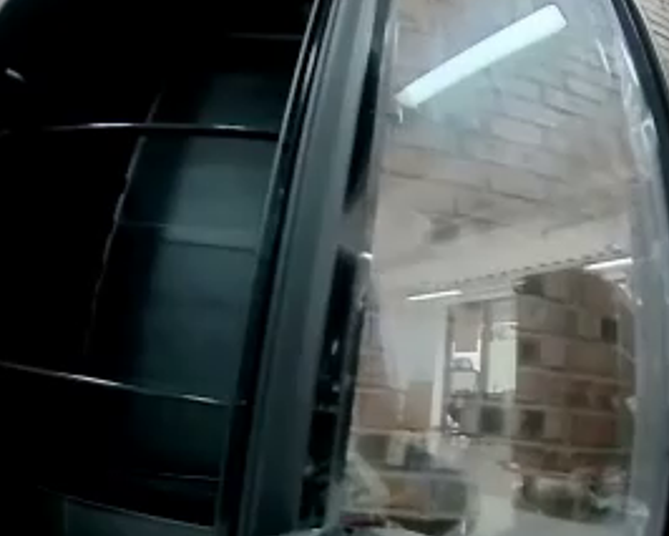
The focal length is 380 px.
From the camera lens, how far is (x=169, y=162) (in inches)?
22.55

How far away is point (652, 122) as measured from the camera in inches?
13.23

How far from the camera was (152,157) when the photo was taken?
1.881 ft

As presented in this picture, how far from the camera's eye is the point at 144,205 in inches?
21.61

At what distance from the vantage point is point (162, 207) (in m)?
0.55

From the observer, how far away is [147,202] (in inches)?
21.68

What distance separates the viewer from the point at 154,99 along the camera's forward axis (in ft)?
1.98

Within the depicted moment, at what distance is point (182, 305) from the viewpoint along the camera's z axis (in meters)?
0.51

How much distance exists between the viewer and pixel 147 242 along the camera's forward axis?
53.1 centimetres
